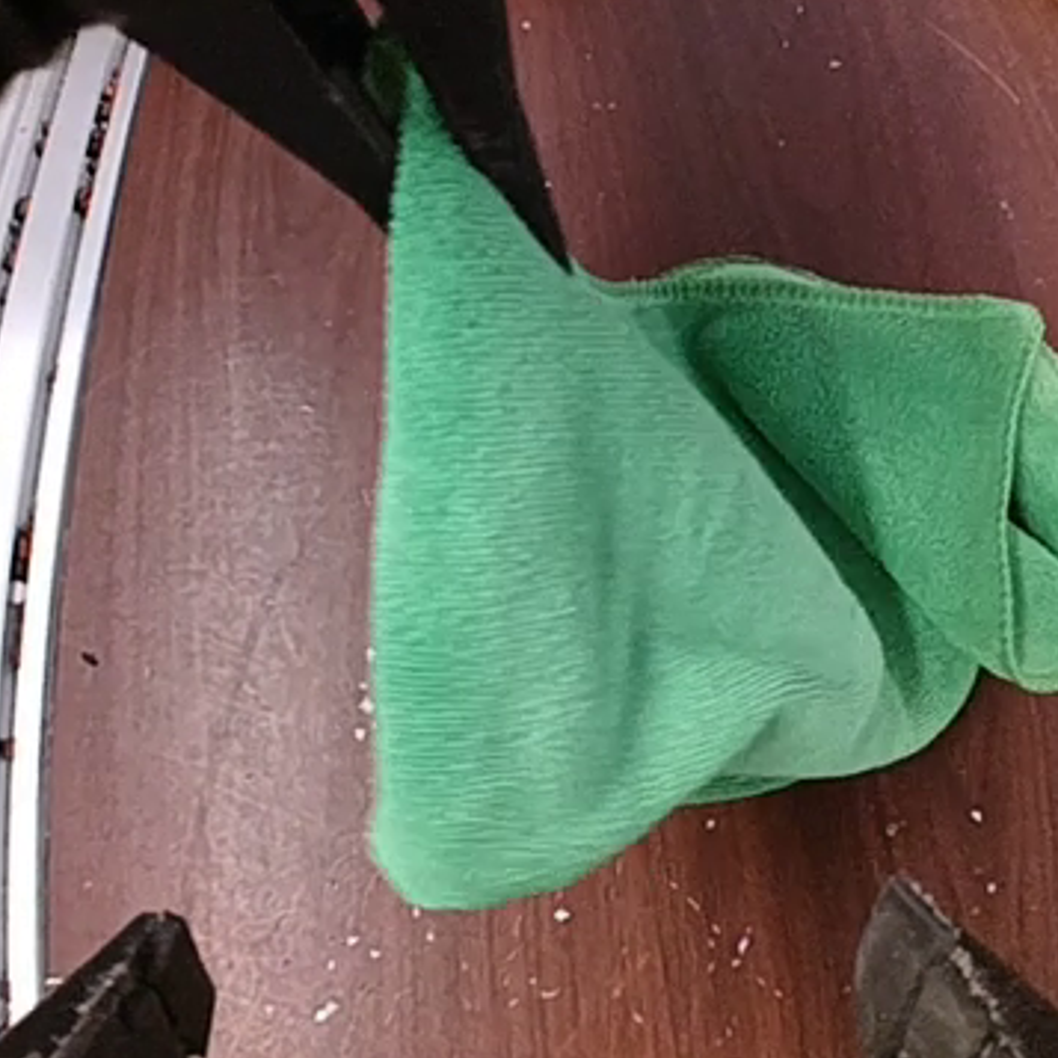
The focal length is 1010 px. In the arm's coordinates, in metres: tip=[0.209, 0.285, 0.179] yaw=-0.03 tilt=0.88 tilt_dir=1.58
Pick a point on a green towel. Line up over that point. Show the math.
Green towel: at (721, 523)
Going straight down, the gripper lands at: (572, 933)
Error right in the picture: about 0.031 m
Error up in the picture: about 0.071 m
Picture right, in the arm's axes = (cos(yaw), sin(yaw)) = (cos(-0.03), sin(-0.03)) = (1.000, -0.030)
Picture up, in the arm's axes = (-sin(yaw), cos(yaw)) = (0.030, 1.000)
Move = error right * picture right + error up * picture up = 0.031 * (1.000, -0.030) + 0.071 * (0.030, 1.000) = (0.033, 0.070) m
New position = tip + move = (0.209, 0.285) + (0.033, 0.070) = (0.242, 0.355) m
Distance to move = sqrt(0.033^2 + 0.070^2) = 0.077 m
Lined up before moving (within 0.02 m)? 0.077 >= 0.02, so no
